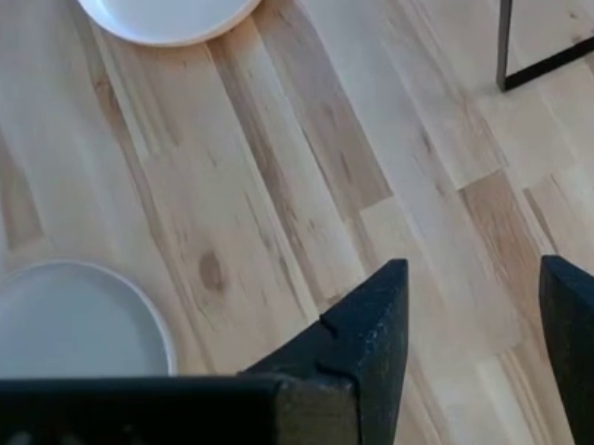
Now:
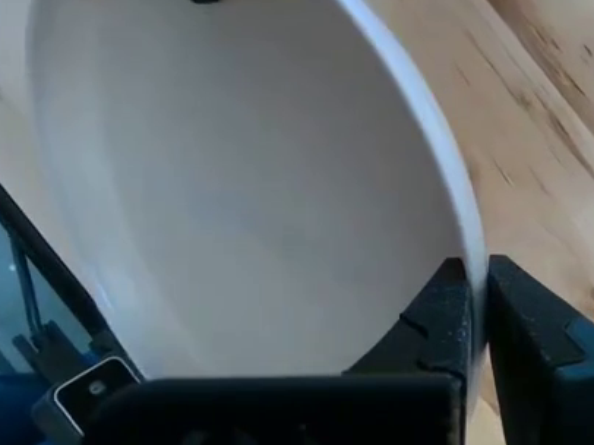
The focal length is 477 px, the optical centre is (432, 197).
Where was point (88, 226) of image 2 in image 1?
out of view
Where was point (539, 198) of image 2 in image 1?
[261, 310]
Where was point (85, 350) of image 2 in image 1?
out of view
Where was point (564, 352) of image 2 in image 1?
on the gripper
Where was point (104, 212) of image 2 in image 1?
out of view
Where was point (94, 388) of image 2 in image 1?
out of view
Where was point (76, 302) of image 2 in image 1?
out of view
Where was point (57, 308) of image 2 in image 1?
out of view
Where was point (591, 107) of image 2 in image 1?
[306, 258]
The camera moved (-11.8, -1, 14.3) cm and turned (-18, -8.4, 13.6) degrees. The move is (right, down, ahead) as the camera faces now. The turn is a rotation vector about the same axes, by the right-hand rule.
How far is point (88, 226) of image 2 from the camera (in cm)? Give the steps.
Same point in image 1: out of view, so can't triangulate
Depth by eye ≈ 16.9 cm
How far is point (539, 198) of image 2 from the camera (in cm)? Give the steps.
Same point in image 1: (261, 310)
Lens distortion: small
With the camera's turn undone = (261, 310) rotated by (18, 8.4, -13.6) degrees = (352, 184)
Disparity in x = 352 - 539 = -187 px
Pixels from centre = 352 - 432 = -80 px
Depth = (focal length · move right - pixels from centre · move ahead) / disparity = (477 · (-11.8) - (-80) · 14.3) / (-187) = (-5628.6 - (-1144)) / (-187) = -4484.6 / (-187) = 24.0 cm
